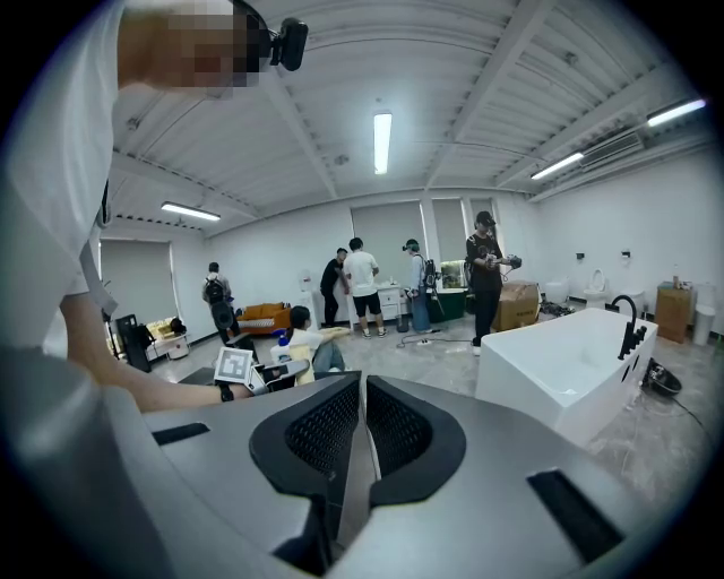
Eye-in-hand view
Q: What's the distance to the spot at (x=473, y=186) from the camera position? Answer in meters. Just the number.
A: 2.85
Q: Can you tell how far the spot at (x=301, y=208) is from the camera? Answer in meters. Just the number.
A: 3.36
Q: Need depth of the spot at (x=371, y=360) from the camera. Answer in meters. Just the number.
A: 2.00
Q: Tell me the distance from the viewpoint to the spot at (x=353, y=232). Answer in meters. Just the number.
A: 3.43
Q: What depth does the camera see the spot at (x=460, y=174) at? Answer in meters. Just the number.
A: 2.76
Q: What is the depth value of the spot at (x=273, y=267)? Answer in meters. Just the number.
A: 3.54
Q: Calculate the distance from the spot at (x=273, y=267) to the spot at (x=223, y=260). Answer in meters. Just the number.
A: 1.53
